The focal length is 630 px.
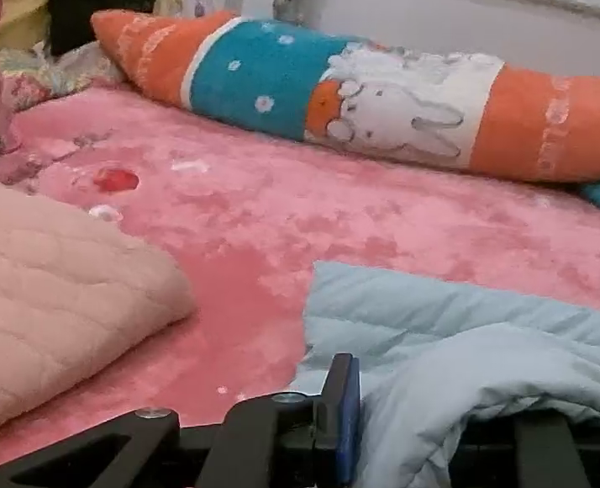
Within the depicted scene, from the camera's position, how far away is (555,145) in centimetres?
84.8

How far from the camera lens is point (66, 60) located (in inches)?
46.58

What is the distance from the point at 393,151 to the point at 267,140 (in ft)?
0.663

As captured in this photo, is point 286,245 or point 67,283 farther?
point 286,245

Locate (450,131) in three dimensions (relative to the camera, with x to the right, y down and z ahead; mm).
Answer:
(223, -169, 904)

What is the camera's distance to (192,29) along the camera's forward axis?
114.7 centimetres

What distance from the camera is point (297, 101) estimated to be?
100.9 centimetres

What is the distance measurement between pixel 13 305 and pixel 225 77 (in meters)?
0.785

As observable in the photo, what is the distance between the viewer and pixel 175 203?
64.8 cm

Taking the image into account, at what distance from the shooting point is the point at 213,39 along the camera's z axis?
3.637 ft

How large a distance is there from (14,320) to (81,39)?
116.6cm

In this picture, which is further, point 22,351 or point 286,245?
point 286,245

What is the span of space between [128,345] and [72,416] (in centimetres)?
6.6

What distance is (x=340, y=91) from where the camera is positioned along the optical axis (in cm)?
98.8

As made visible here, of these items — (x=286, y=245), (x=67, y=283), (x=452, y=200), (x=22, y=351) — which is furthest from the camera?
(x=452, y=200)

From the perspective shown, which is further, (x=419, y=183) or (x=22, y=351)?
(x=419, y=183)

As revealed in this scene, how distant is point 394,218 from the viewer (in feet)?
2.184

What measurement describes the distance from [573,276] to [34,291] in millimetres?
479

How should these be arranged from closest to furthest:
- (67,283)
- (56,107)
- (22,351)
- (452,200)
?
1. (22,351)
2. (67,283)
3. (452,200)
4. (56,107)

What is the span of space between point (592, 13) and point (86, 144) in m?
2.062

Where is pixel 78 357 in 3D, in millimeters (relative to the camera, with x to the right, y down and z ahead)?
(-132, 66, 347)

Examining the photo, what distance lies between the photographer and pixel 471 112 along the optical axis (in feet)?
2.948

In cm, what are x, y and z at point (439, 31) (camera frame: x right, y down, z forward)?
(54.3, -84.9, 233.1)
